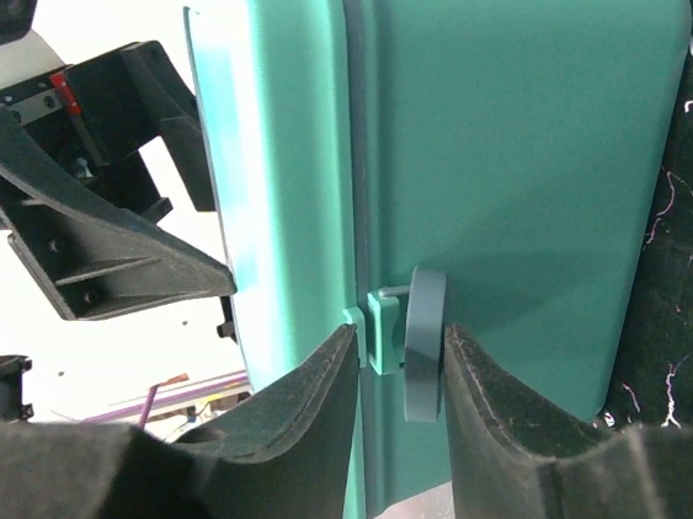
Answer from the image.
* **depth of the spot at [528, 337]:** 0.191 metres
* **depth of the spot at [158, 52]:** 0.306 metres
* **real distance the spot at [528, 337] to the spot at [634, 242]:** 0.053 metres
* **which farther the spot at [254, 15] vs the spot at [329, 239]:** the spot at [329, 239]
